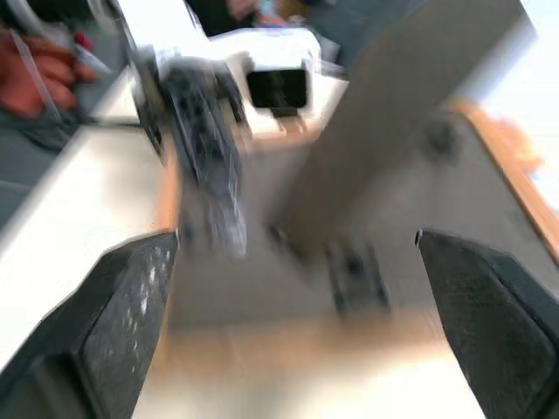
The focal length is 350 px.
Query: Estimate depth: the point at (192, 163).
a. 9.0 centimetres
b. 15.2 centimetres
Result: b
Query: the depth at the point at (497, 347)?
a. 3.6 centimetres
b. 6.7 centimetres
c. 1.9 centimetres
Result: b
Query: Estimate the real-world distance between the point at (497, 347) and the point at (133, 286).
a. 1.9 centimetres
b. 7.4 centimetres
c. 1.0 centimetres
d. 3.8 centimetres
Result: b
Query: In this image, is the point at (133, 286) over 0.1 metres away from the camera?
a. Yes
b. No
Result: b
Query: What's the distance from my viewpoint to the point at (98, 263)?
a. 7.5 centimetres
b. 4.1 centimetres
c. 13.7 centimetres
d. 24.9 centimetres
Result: a
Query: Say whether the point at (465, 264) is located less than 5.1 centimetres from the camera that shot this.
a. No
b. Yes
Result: a
